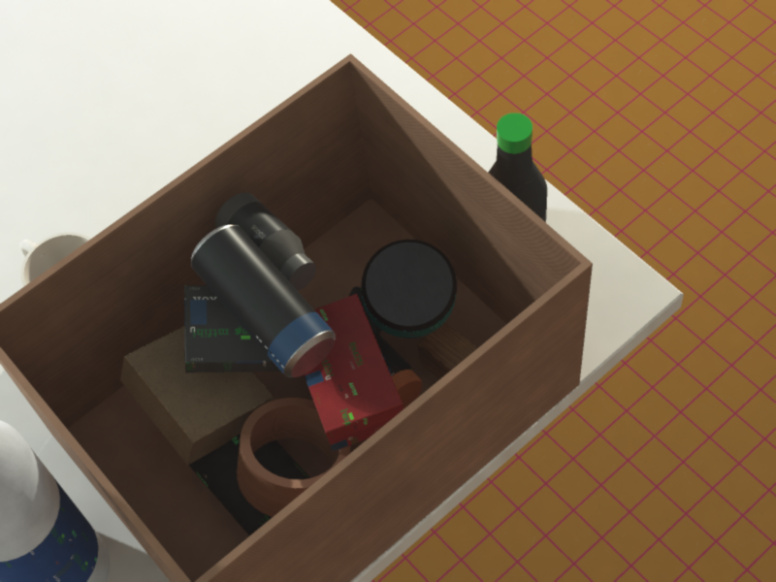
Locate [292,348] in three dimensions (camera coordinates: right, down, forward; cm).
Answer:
(-7.6, 4.6, 105.4)

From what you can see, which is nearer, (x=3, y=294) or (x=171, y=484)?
(x=171, y=484)

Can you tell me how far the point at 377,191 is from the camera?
133.3 centimetres

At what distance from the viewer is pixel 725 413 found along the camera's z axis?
1.94 meters

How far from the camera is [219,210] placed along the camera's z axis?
1154 mm

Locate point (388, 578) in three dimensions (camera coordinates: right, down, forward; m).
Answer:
(0.001, 0.402, 1.858)

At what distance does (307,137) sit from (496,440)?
323 millimetres

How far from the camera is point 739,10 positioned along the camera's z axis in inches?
91.28

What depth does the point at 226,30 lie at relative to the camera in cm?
149.4

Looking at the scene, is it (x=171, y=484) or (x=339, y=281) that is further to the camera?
(x=339, y=281)

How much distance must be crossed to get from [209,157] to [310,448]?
0.944 ft

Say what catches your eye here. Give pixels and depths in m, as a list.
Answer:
- can (263, 301): 1.068 m
- box (352, 378): 1.104 m

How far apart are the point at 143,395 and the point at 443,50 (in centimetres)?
132.2

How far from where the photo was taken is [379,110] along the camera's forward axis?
3.906ft

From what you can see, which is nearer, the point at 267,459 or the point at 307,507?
the point at 307,507

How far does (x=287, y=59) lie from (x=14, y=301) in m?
0.51

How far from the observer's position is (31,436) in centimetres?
125.8

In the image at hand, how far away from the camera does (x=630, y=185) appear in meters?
2.15
